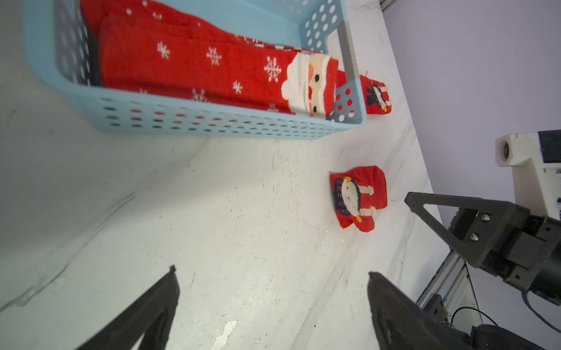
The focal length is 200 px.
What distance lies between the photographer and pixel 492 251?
19.9 centimetres

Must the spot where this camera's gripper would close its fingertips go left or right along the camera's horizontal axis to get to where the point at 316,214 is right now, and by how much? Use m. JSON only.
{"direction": "right", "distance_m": 0.059}

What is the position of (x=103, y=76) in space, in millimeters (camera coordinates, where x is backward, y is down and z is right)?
(-149, -68, -131)

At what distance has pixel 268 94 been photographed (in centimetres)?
22.9

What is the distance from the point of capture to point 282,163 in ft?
0.905

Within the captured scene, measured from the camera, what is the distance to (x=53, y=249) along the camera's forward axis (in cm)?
14.7

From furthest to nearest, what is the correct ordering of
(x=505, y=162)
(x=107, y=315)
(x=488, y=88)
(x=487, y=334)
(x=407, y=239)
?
(x=488, y=88)
(x=407, y=239)
(x=487, y=334)
(x=505, y=162)
(x=107, y=315)

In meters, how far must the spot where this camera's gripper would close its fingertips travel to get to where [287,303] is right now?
0.179

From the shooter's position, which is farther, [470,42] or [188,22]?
[470,42]

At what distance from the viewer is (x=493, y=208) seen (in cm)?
20.1

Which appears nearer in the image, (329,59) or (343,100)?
(329,59)

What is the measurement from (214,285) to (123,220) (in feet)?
0.338

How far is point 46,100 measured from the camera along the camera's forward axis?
0.521ft

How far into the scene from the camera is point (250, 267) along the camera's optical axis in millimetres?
225

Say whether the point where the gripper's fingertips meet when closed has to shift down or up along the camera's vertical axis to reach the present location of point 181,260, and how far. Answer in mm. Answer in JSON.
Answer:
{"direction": "down", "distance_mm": 29}

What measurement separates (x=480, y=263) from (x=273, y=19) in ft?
1.290

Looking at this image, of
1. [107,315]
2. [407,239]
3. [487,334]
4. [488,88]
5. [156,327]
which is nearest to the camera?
[156,327]

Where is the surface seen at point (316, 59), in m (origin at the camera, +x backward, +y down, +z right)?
(-0.243, -0.131, 0.049)

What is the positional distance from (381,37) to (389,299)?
2.093ft

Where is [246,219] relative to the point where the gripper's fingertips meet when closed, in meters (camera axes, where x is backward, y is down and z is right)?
(-0.138, 0.002, -0.035)

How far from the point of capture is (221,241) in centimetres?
21.3

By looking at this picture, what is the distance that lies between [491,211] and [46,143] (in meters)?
0.408

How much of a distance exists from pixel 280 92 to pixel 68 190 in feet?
0.702

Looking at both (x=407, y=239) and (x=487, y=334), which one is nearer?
(x=487, y=334)

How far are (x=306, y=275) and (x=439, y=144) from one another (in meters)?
0.545

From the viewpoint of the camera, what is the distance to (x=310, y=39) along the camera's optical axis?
1.038 ft

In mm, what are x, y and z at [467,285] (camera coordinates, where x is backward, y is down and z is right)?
(-546, 295, 533)
